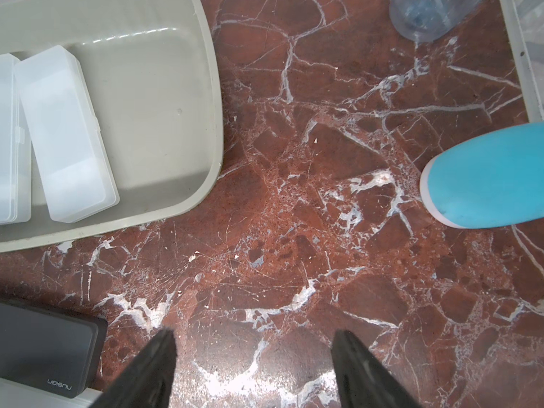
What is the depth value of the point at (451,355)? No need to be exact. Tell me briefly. Roughly 11 in.
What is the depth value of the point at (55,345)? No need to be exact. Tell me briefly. Roughly 9 in.
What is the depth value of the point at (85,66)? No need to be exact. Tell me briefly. Roughly 12 in.
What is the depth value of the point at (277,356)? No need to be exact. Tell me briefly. Roughly 11 in.
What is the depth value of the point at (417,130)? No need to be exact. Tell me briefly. Roughly 12 in.
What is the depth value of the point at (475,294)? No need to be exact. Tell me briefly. Roughly 11 in.
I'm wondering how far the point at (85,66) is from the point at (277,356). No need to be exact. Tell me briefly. 16 in or so.
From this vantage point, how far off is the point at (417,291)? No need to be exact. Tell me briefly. About 11 in.
